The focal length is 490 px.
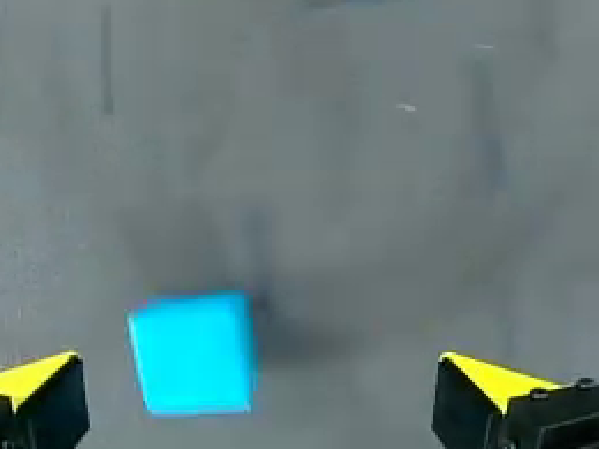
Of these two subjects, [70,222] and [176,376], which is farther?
[70,222]

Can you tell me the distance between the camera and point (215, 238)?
0.157 metres

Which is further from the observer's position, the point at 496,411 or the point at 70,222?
the point at 70,222

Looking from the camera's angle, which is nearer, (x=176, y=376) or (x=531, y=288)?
(x=176, y=376)

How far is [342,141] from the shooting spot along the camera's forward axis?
0.509 feet

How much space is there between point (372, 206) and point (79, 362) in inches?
3.91

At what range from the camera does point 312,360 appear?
0.517 feet

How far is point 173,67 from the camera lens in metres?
0.155

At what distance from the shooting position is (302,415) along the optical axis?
15.8 cm

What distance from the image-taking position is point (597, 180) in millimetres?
154

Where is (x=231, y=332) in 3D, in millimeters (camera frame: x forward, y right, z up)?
(128, -18, -29)

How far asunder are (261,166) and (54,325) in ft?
0.310

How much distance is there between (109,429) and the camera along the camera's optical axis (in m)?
0.159

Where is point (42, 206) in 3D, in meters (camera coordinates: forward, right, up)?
(0.157, -0.091, 0.006)

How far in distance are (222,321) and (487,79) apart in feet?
0.383

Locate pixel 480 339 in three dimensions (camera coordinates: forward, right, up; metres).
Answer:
(0.157, 0.062, -0.040)

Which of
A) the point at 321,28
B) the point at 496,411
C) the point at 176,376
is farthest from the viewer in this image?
the point at 321,28

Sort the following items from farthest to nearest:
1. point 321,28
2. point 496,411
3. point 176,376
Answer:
point 321,28 → point 176,376 → point 496,411

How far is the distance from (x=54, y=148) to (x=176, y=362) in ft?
0.291

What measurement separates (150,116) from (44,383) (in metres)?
0.099

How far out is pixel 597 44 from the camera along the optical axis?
0.500 ft

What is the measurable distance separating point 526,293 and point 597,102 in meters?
0.076

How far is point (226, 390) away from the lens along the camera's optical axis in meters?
0.129
